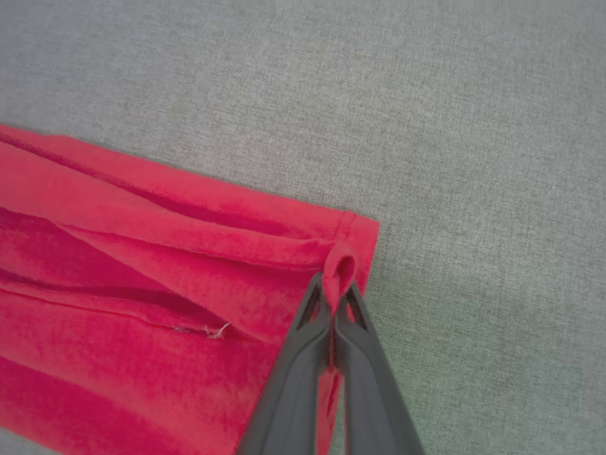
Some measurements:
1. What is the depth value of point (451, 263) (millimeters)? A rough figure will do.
Roughly 150 mm
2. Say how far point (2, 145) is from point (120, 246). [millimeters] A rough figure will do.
Roughly 86 mm
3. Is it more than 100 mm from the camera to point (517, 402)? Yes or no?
Yes
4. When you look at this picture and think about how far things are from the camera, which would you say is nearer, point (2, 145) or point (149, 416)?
Point (149, 416)
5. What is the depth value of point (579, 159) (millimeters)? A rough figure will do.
Roughly 161 mm
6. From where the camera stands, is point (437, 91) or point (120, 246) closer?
Point (120, 246)
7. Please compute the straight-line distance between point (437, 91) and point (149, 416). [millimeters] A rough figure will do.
Roughly 215 mm
